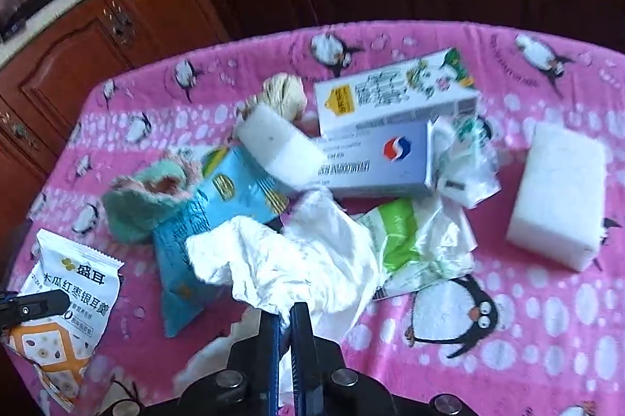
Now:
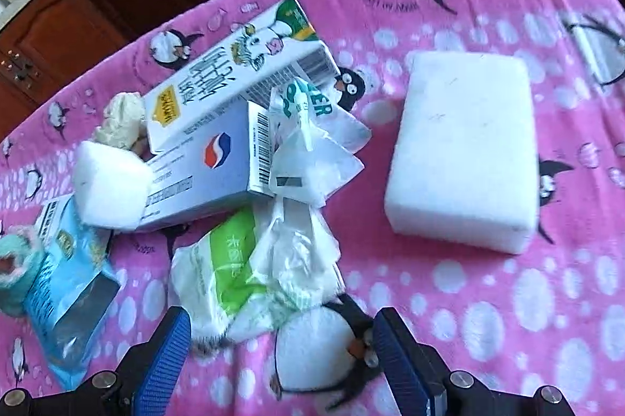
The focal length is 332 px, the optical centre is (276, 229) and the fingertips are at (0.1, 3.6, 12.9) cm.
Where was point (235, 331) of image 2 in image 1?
[393, 286]
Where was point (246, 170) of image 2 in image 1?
[424, 169]
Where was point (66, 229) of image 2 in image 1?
[226, 174]
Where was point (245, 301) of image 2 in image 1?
[404, 264]
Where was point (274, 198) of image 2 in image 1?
[433, 195]
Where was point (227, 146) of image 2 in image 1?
[406, 148]
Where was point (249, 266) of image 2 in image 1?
[414, 238]
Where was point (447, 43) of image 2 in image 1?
[553, 117]
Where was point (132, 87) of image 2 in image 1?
[284, 72]
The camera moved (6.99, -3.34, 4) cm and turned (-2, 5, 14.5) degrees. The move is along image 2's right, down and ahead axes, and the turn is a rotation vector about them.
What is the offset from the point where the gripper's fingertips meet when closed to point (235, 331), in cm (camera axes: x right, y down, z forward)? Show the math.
Same point in image 1: (393, 286)
Lens distortion: small
With the camera's turn undone = (393, 286) rotated by (2, -5, -14.5) degrees = (370, 246)
Parallax in x = 370 - 235 = 135 px
Pixels from centre = 370 - 276 = 94 px
Depth = (focal length * move right - pixels from centre * move ahead) / parallax = (332 * 6.99 - 94 * 4) / 135 = (2320.68 - 376) / 135 = 1944.68 / 135 = 14.4 cm
Right of the camera: about -1.8 cm
Down from the camera: about 4.6 cm
Offset = (right, down, depth) - fingertips = (-1.8, 4.6, 14.4) - (0.1, 3.6, 12.9) = (-1.9, 1.0, 1.5) cm
Would the fingertips close on that exact spot? maybe
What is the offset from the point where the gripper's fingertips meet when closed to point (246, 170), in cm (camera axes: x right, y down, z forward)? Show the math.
Same point in image 1: (424, 169)
Lens distortion: too large to triangulate
Depth: about 13.9 cm
Right of the camera = (x - centre x) * depth / focal length = (246 - 276) * 13.9 / 332 = -1.3 cm
Down from the camera = (y - centre y) * depth / focal length = (170 - 229) * 13.9 / 332 = -2.5 cm
Offset = (right, down, depth) - fingertips = (-1.3, -2.5, 13.9) - (0.1, 3.6, 12.9) = (-1.4, -6.1, 1.0) cm
Would the fingertips close on that exact spot? no
